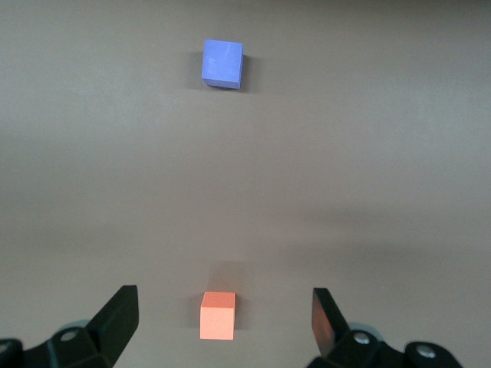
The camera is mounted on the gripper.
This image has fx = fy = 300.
What is the two-direction offset between the gripper axis and the purple block at [223, 64]?
[a] left 0.023m and down 0.213m
[b] right 0.023m and up 0.213m
[c] left 0.023m and up 0.213m
[d] right 0.023m and down 0.213m
Answer:
[c] left 0.023m and up 0.213m
Approach-axis distance from fingertips to the orange block at [219, 314], please.
[a] 0.347m
[b] 0.689m
Answer:
[a] 0.347m
What's the sideways correction so the jaws line up with the orange block at [219, 314]?
[a] left 0.037m
[b] right 0.037m
Answer:
[a] left 0.037m
How far is the purple block at [223, 64] beyond where the jaws currently end, along the gripper axis?
[a] 0.500m
[b] 0.326m
Answer:
[b] 0.326m
